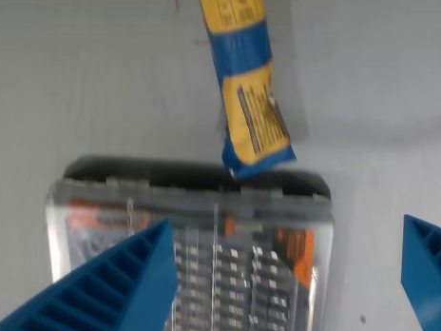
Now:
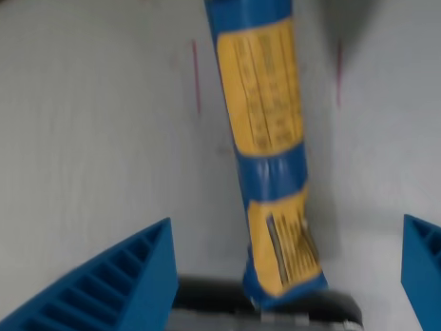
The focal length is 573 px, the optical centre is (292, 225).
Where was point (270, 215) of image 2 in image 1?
[240, 87]
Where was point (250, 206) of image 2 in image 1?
[223, 83]
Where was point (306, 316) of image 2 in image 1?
[280, 190]
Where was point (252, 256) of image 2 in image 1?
[228, 129]
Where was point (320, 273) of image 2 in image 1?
[288, 145]
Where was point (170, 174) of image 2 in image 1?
[156, 66]
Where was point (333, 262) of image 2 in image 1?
[301, 143]
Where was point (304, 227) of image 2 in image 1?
[271, 103]
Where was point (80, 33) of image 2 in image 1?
out of view
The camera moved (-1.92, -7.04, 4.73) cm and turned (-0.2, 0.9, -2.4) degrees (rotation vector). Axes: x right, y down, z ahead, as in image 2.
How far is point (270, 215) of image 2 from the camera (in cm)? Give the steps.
In image 1: (240, 87)
Lens distortion: small
With the camera's turn undone = (240, 87) rotated by (0.2, -0.9, 2.4) degrees = (237, 82)
Disparity in y = 82 − 215 = -133 px
Pixels from centre = 82 − 225 = -143 px
Depth = (focal length × move down − pixels from centre × move ahead) / disparity = (573 × (-7.04) − (-143) × 4.73) / (-133) = (-4033.92 − (-676.39)) / (-133) = -3357.53 / (-133) = 25.2 cm
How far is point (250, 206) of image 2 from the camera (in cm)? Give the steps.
In image 1: (223, 83)
Lens distortion: small
With the camera's turn undone = (223, 83) rotated by (0.2, -0.9, 2.4) degrees = (220, 78)
Disparity in y = 78 − 206 = -128 px
Pixels from centre = 78 − 225 = -147 px
Depth = (focal length × move down − pixels from centre × move ahead) / disparity = (573 × (-7.04) − (-147) × 4.73) / (-128) = (-4033.92 − (-695.31)) / (-128) = -3338.61 / (-128) = 26.1 cm
